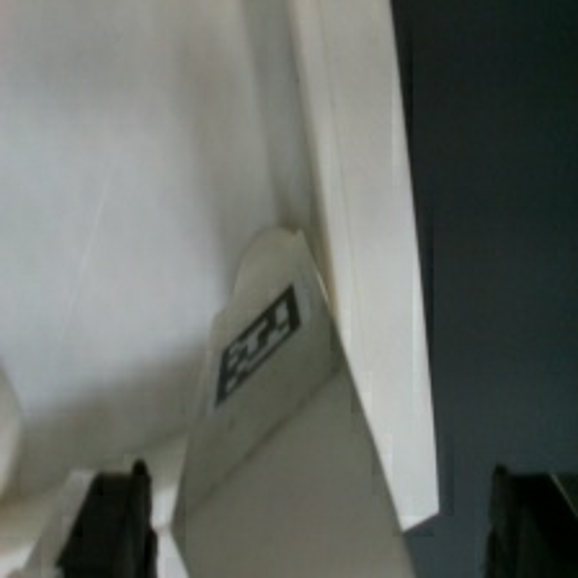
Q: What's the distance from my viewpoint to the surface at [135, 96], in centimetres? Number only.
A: 14
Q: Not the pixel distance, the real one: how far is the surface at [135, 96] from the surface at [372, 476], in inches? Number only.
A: 4
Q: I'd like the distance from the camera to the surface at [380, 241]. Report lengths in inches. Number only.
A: 5
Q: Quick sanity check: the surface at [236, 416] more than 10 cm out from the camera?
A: no
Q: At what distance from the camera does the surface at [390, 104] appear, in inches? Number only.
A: 5
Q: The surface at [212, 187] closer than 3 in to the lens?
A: no
